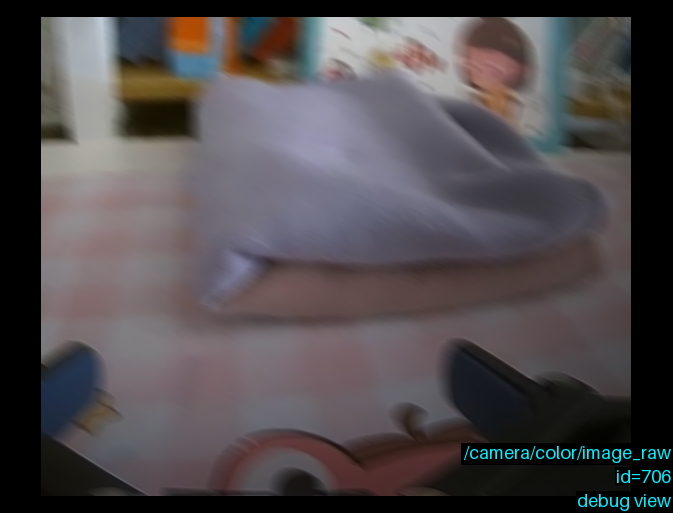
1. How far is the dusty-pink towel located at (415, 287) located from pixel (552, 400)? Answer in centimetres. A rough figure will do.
14 cm
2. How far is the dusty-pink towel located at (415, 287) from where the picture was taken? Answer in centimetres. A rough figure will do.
23 cm
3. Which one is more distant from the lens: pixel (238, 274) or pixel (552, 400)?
pixel (238, 274)
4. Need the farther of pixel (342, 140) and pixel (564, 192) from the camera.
pixel (342, 140)
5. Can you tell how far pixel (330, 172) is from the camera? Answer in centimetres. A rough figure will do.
22 cm
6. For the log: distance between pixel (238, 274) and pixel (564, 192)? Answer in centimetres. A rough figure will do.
15 cm
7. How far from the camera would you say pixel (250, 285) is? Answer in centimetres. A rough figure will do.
21 cm
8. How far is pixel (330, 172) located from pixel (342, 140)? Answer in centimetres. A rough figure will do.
6 cm
